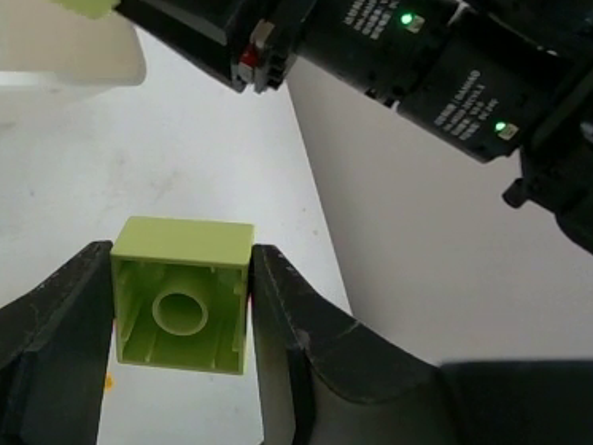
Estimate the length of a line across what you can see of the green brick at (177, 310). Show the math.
Actual size ≈ 3.4 cm
Edges: (173, 367), (184, 221)
Size in the image = √((184 - 173)² + (367 - 221)²) = 146 px
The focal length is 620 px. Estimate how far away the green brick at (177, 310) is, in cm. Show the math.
Distance = focal length · actual size / size in the image = 620 · 3.4 / 146 = 14.4 cm
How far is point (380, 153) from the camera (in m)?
0.748
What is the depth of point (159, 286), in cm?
14.1
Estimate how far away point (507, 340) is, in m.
0.696
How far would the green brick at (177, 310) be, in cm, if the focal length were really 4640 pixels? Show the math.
Distance = focal length · actual size / size in the image = 4640 · 3.4 / 146 = 108.1 cm
